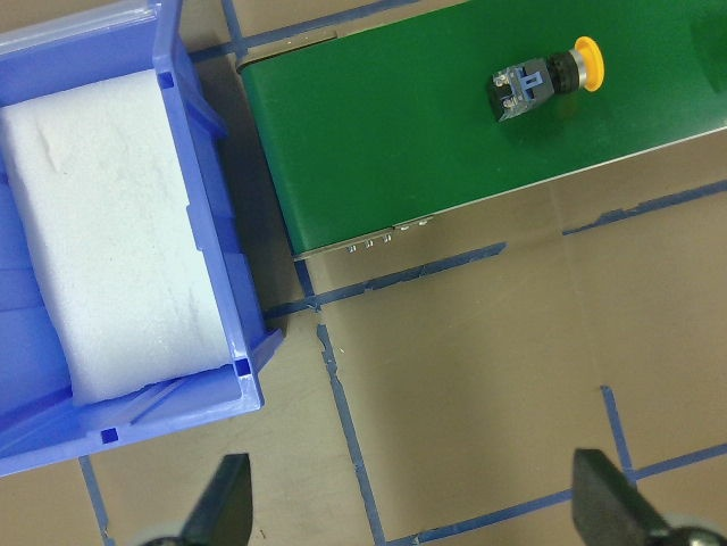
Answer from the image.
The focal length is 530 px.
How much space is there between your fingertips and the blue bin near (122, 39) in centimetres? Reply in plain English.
The fingertips are 39.5 centimetres from the blue bin near (122, 39).

